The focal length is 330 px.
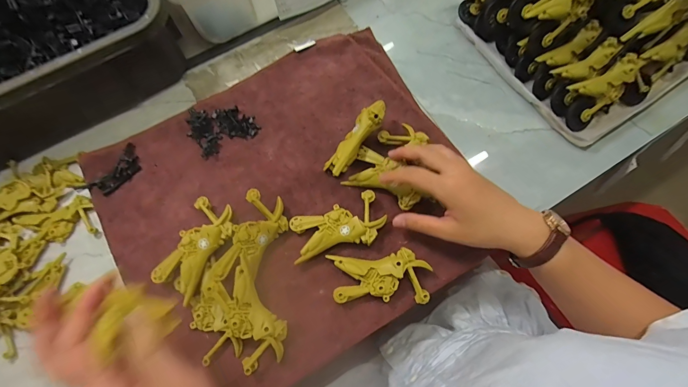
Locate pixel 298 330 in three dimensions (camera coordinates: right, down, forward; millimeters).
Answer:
(-46, 139, 338)

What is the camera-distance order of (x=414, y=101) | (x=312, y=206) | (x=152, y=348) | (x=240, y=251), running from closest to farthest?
(x=152, y=348)
(x=240, y=251)
(x=312, y=206)
(x=414, y=101)

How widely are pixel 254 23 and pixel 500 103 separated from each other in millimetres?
338

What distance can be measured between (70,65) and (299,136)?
234mm

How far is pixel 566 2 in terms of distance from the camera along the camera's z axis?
0.35 m

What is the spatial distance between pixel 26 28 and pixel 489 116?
1.910 ft

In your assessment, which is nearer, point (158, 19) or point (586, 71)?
point (158, 19)

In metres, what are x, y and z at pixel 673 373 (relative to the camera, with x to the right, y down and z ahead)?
(0.173, 0.094, 0.174)

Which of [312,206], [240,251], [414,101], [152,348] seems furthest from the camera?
[414,101]

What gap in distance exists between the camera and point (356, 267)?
0.34 metres

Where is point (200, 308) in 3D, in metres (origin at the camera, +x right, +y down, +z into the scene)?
(-0.147, 0.117, 0.340)

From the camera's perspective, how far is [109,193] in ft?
1.25

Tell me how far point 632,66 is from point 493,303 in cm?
31.6

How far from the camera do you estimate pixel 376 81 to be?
0.42 meters

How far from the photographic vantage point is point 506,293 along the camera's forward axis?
46.0cm

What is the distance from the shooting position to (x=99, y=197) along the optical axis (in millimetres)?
379

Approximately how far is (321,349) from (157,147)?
0.984 ft

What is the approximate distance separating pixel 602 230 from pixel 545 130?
395 millimetres

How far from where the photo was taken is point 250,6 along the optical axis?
0.41 metres

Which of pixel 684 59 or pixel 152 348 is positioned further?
pixel 684 59

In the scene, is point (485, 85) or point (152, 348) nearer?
point (152, 348)

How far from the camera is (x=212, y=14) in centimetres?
41.0

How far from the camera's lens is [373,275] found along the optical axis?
33.7 cm
